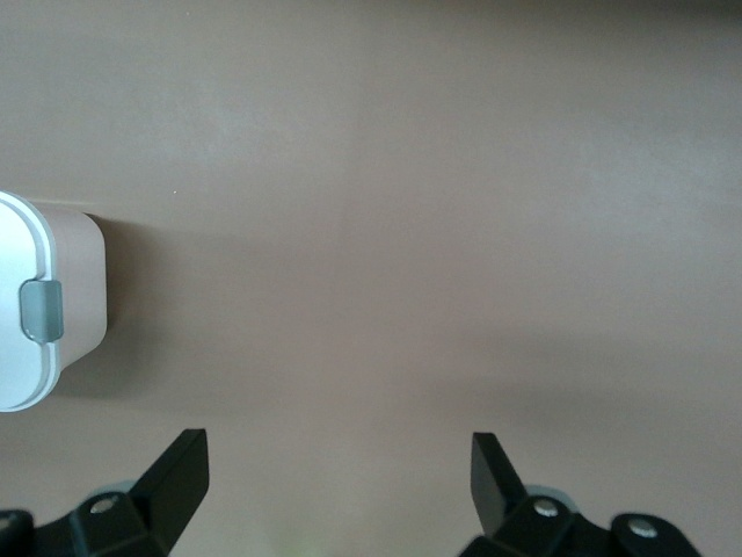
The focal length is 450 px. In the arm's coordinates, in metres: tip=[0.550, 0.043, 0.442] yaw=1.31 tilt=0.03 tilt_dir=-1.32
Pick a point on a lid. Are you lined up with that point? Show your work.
Lid: pixel (31, 322)
Going straight down, the gripper lands at: (372, 281)
Gap right in the picture ≈ -0.337 m
Gap up in the picture ≈ -0.016 m
Picture right, in the arm's axes = (cos(yaw), sin(yaw)) = (cos(1.31), sin(1.31)) = (0.258, 0.966)
Picture up, in the arm's axes = (-sin(yaw), cos(yaw)) = (-0.966, 0.258)
Move = gap right · picture right + gap up · picture up = -0.337 · (0.258, 0.966) + (-0.016) · (-0.966, 0.258) = (-0.071, -0.330) m
New position = tip + move = (0.550, 0.043) + (-0.071, -0.330) = (0.479, -0.287) m
Length of the move = √((-0.071)² + (-0.330)²) = 0.338 m
Lined up (within 0.02 m)? 0.338 ≥ 0.02, so no
